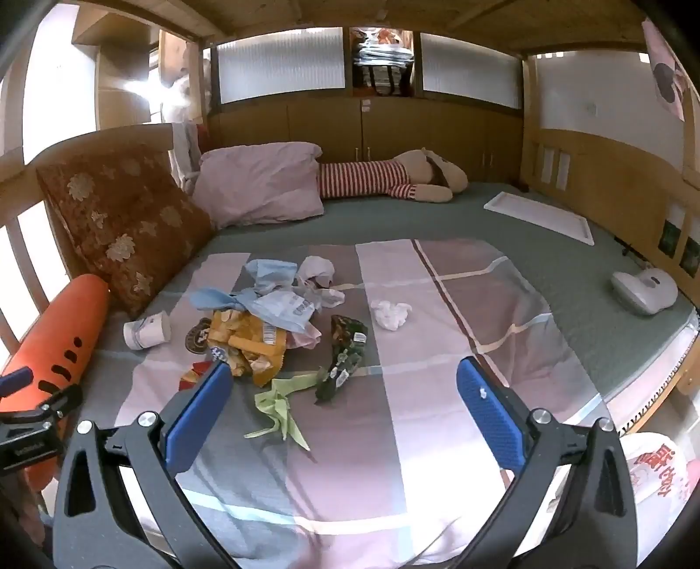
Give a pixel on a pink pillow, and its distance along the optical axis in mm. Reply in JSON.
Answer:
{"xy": [262, 184], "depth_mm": 874}

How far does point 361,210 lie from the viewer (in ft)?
3.040

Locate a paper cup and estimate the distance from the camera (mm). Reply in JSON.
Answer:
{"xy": [146, 335], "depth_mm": 360}

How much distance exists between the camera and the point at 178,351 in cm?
38.2

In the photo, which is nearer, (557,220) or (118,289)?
(118,289)

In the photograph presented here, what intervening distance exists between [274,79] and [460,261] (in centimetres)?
135.5

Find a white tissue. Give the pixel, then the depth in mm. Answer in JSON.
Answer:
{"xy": [390, 313], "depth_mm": 418}

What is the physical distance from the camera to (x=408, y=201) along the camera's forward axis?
1.014m

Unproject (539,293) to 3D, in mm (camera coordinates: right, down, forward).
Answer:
(393, 20, 447)

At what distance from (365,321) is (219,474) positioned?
321mm

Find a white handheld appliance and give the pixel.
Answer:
[643, 291]

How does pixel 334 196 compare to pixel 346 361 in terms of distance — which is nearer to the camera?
pixel 346 361

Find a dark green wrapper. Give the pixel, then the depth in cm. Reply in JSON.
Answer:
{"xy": [345, 355], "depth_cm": 32.3}

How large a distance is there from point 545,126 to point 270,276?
176.4 centimetres

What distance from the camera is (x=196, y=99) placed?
1.002 m

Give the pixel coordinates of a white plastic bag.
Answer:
(656, 473)

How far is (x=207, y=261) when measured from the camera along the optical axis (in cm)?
64.8

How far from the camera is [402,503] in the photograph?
0.200m

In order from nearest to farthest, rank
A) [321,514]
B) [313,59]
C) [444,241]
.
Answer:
1. [321,514]
2. [444,241]
3. [313,59]

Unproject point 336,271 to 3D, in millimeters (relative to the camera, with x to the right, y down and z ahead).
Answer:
(-21, -27, 582)

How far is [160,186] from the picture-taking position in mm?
608

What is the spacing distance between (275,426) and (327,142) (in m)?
1.351

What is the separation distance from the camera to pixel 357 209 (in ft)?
3.079
